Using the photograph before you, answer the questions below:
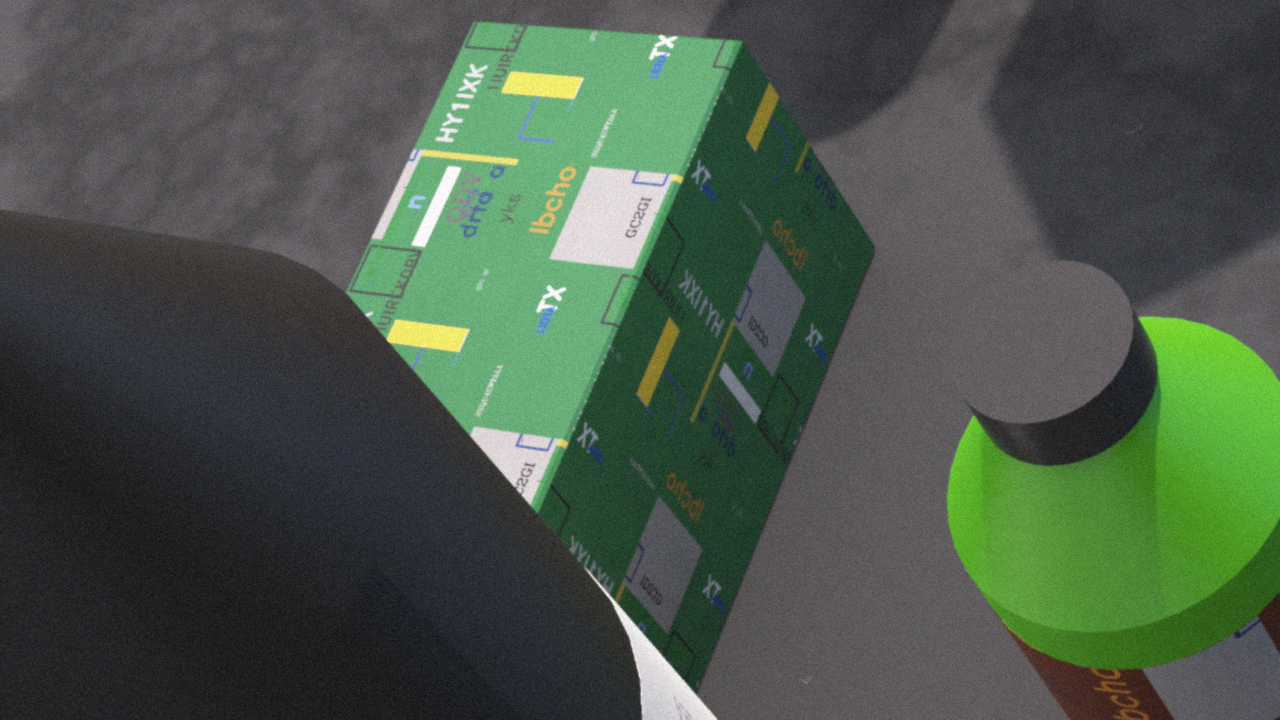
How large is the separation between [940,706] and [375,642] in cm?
24.8

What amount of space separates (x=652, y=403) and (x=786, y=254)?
55mm

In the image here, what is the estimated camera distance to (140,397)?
429mm

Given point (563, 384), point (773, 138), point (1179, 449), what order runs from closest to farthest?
1. point (1179, 449)
2. point (563, 384)
3. point (773, 138)

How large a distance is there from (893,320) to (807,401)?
0.025m

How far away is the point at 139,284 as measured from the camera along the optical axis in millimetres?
438

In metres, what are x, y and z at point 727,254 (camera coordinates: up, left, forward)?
(0.021, -0.017, 0.691)

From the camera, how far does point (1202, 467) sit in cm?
55.2

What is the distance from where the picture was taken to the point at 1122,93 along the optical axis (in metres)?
0.738

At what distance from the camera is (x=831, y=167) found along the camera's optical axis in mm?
760

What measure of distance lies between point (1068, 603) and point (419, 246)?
0.184 m

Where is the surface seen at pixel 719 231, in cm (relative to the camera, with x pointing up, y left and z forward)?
(2.5, -1.6, 68.7)

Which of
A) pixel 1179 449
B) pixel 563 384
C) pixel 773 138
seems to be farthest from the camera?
pixel 773 138

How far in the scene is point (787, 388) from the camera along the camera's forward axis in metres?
0.717

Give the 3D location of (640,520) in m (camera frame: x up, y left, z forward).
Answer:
(-0.031, 0.000, 0.674)

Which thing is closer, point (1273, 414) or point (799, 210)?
point (1273, 414)

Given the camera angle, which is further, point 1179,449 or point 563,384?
point 563,384

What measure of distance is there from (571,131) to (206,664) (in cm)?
27.4

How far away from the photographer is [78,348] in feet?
1.395

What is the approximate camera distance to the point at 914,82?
0.763 meters

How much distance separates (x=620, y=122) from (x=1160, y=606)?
0.589 feet

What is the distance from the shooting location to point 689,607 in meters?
0.694

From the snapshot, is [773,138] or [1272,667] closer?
[1272,667]
